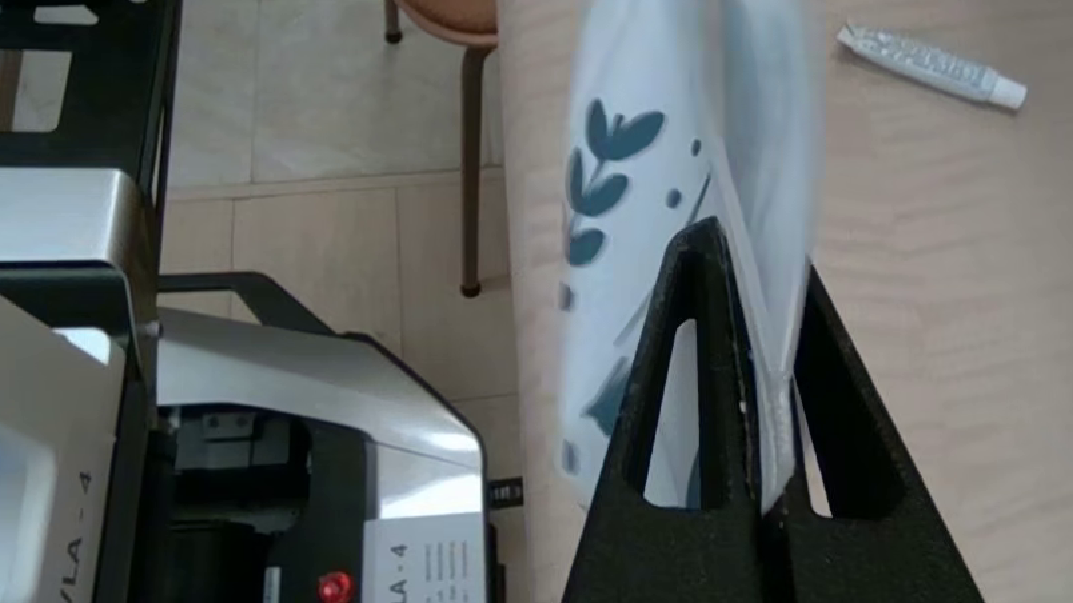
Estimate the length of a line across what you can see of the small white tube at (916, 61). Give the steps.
Actual size ≈ 7.4 cm
Edge pixels: (838, 33), (1024, 100)
Size in pixels = √((1024 − 838)² + (100 − 33)²) = 198 px
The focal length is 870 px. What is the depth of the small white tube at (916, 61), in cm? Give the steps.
Depth = focal length × actual size ÷ size in pixels = 870 × 7.4 ÷ 198 = 32.5 cm
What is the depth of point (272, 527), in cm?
82.8
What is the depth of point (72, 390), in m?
0.370
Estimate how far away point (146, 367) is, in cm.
44.5
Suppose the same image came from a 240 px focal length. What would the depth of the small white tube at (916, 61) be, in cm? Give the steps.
Depth = focal length × actual size ÷ size in pixels = 240 × 7.4 ÷ 198 = 9.0 cm
